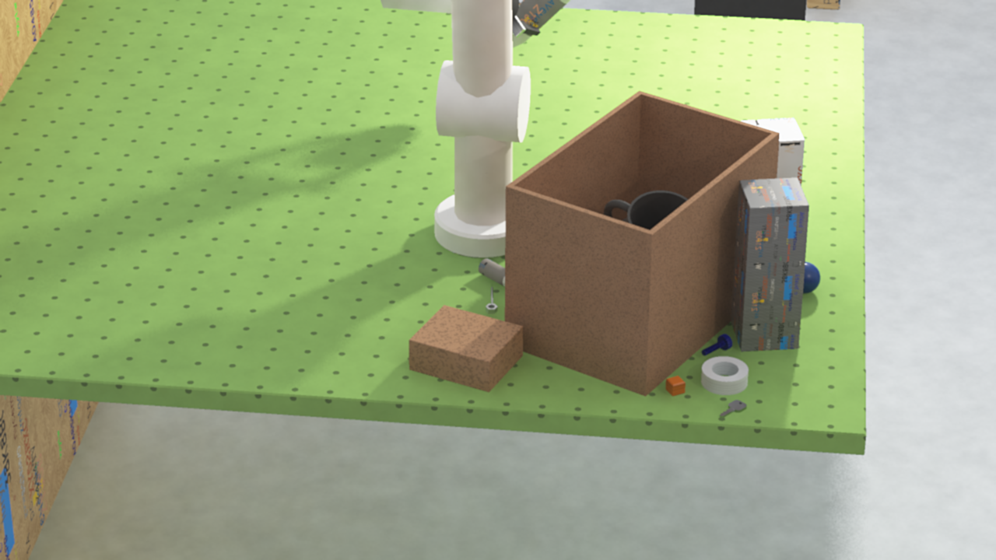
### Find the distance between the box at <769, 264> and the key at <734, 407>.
0.18 m

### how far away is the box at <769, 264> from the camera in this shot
3.09 m

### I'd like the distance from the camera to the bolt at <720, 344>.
3.14 m

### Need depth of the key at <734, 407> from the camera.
3.04 m

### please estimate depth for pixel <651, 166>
3.29 m

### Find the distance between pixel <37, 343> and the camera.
3.16 m

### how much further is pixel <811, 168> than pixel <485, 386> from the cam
0.48 m

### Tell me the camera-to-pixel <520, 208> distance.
3.05 m

